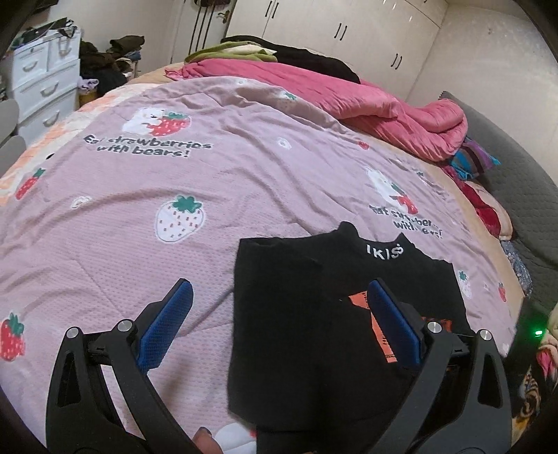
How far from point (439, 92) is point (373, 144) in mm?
2151

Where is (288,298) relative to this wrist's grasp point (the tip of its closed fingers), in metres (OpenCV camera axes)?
(0.010, 0.038, 0.069)

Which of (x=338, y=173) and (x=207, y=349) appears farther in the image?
(x=338, y=173)

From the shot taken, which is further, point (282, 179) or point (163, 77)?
point (163, 77)

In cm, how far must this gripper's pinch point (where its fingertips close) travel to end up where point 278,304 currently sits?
7.4

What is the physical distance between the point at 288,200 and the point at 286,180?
0.046m

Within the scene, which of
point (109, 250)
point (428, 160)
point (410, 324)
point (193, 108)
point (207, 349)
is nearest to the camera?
point (410, 324)

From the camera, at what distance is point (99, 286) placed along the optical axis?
14.9 centimetres

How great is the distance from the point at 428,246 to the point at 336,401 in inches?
14.99

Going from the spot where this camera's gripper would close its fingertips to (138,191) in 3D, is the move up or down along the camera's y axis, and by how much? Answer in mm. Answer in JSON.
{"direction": "up", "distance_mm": 75}

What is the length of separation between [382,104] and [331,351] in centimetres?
95.9

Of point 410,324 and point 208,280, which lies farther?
point 208,280

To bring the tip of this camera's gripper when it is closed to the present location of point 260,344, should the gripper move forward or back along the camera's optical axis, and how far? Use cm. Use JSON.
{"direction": "forward", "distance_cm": 2.9}

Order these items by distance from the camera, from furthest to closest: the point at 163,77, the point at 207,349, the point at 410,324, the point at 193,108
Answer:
the point at 163,77
the point at 193,108
the point at 207,349
the point at 410,324

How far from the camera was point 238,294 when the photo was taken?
0.187m

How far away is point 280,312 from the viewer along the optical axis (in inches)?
7.34

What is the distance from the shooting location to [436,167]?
3.272ft

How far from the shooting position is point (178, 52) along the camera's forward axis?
2021 millimetres

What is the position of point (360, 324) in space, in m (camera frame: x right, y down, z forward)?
(0.089, 0.111, 0.203)

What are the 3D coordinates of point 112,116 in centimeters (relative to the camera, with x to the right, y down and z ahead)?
(-37.9, -24.1, 33.5)

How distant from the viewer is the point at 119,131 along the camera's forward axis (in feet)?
1.008

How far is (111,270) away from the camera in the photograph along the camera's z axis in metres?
0.165

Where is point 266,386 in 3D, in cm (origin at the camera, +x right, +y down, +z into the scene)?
(-1.0, 12.8, 13.3)

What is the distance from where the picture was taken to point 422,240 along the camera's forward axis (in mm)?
389

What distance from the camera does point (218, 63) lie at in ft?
2.130

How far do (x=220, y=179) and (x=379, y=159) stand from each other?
1.710 feet

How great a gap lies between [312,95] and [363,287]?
0.638 m
